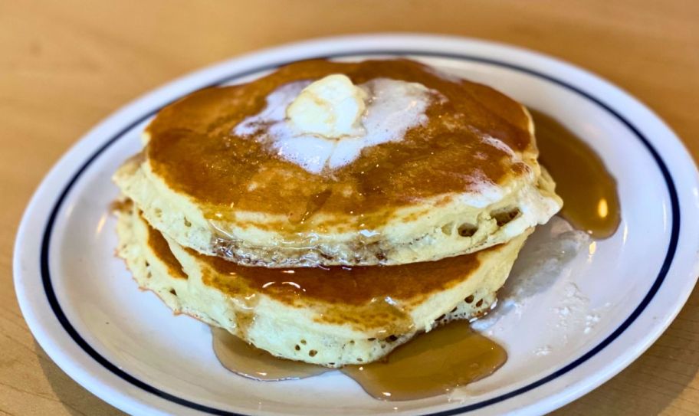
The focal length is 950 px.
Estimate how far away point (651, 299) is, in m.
0.272
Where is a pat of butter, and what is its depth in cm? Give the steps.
Pixel: (329, 108)
Edge pixels: (286, 113), (365, 104)
Size in pixels = sqrt((365 - 286)^2 + (113 - 104)^2) = 80 px
Actual size: about 2.6 cm
Depth = focal length * actual size / size in pixels = 950 * 2.6 / 80 = 30.9 cm
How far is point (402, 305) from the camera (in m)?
0.280
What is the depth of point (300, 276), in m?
0.284
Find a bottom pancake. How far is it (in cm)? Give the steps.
Pixel: (316, 296)
Edge pixels: (135, 278), (490, 306)
Size in pixels = sqrt((490 - 135)^2 + (306 - 278)^2) = 356 px
Actual size: about 10.7 cm
Depth = focal length * actual size / size in pixels = 950 * 10.7 / 356 = 28.6 cm
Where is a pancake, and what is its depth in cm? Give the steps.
Pixel: (353, 198)
Edge pixels: (114, 179), (543, 173)
Size in pixels = sqrt((543 - 114)^2 + (179 - 173)^2) = 429 px
Actual size: about 13.1 cm
Depth = focal length * actual size / size in pixels = 950 * 13.1 / 429 = 29.0 cm
